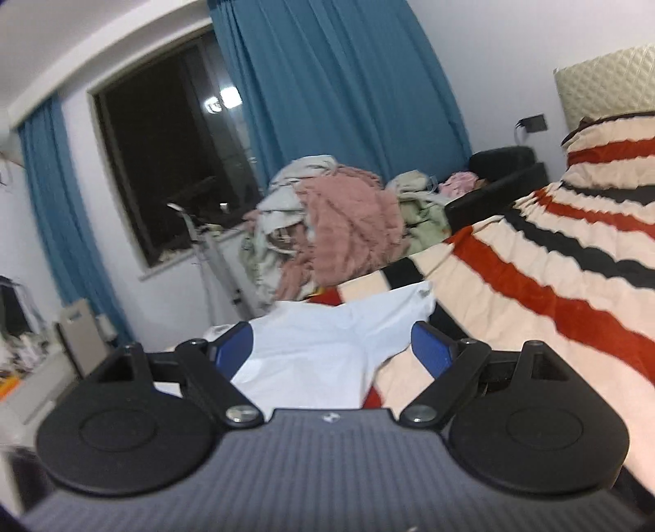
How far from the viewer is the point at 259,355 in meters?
0.620

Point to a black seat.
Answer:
[500,180]

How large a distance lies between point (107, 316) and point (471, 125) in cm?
278.0

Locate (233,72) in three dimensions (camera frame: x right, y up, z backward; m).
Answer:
(-0.616, 1.117, -1.563)

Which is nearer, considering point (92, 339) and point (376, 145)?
point (92, 339)

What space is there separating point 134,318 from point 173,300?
35.9 cm

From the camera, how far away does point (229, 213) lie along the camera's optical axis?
189.2 centimetres

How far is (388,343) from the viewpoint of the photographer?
53.6 cm

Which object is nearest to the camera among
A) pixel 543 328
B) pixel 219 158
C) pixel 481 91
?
pixel 543 328

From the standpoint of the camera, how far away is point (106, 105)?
1.542m

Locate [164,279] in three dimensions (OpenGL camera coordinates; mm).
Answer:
(-1092, -168, -1756)

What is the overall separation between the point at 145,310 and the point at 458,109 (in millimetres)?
2560

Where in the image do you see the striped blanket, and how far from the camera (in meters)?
[552,294], 0.443 meters

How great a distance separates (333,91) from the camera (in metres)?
1.680

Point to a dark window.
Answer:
(172, 155)

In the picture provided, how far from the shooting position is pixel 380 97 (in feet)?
5.724

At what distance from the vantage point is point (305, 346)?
600 mm

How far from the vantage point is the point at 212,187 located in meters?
1.848

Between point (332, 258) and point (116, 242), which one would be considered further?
point (116, 242)

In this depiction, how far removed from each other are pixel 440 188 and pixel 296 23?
4.624 ft
